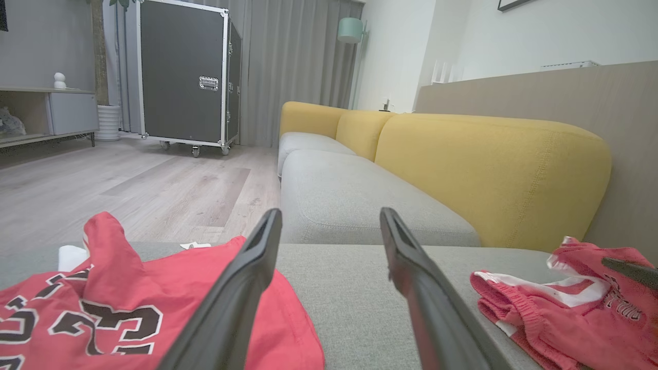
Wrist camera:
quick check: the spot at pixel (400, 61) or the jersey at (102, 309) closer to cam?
The jersey at (102, 309) sits closer.

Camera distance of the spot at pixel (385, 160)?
Close to 1.55 m.

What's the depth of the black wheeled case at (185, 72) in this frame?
The depth is 2.12 m.

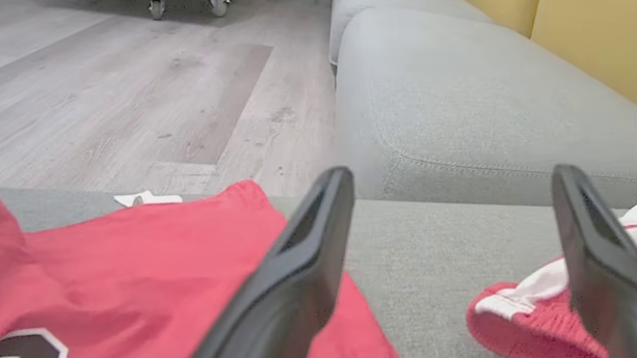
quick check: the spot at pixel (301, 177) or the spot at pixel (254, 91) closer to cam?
The spot at pixel (301, 177) sits closer.

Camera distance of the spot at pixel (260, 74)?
Close to 1.93 m.

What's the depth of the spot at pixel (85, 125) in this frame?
The depth is 1.41 m.

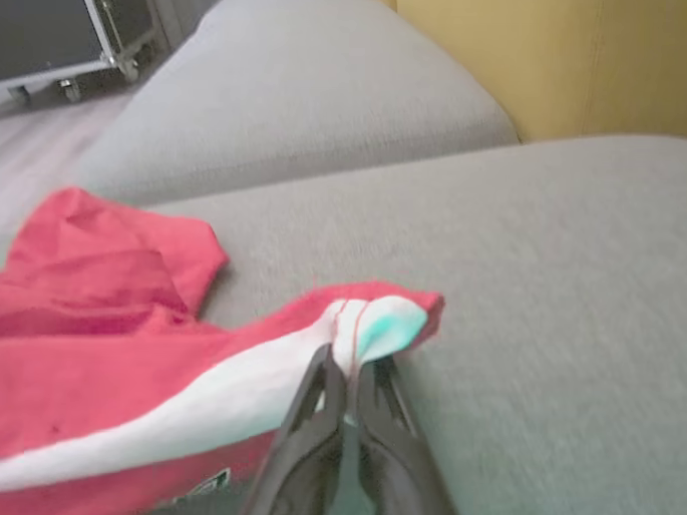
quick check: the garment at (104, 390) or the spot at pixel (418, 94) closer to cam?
The garment at (104, 390) sits closer.

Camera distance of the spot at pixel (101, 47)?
Close to 2.34 m.

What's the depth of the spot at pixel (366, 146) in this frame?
The depth is 0.59 m.

